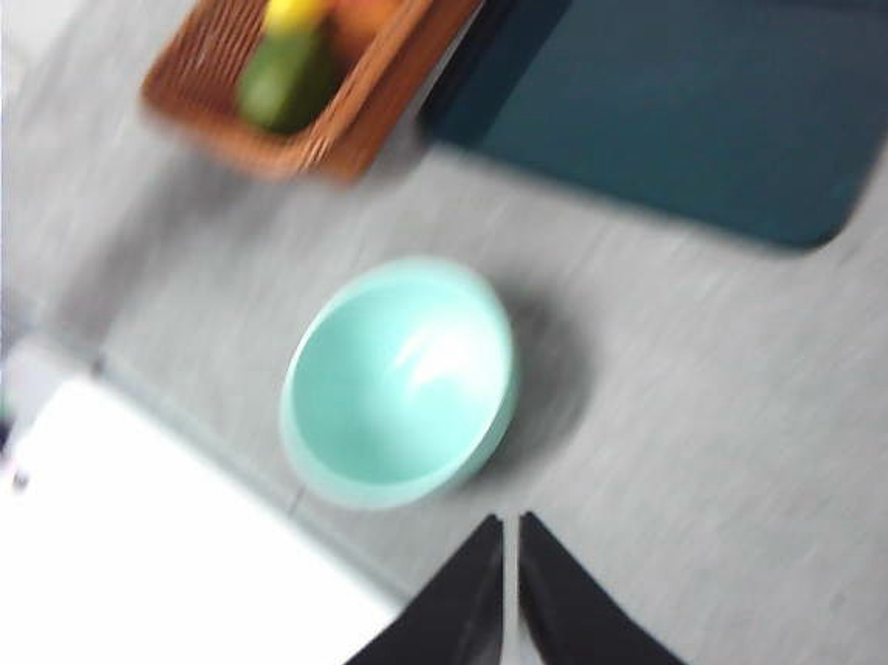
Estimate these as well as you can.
Quick one: lateral offset from the jaws to the teal bowl at column 399, row 387, in cm?
Left: 6.0 centimeters
Distance between end-effector fingertips and the avocado at column 294, row 76, in cm?
Roughly 42.2 centimeters
How far forward must the end effector still travel before its fingertips draw even with the teal bowl at column 399, row 387, in cm?
Roughly 25.4 centimeters
